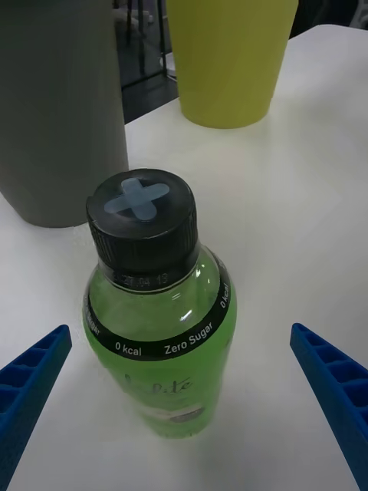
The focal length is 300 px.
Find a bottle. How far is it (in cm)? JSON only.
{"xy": [160, 330], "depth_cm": 9.7}
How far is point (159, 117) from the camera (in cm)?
52.2
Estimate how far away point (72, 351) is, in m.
0.27
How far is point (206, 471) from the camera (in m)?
0.21
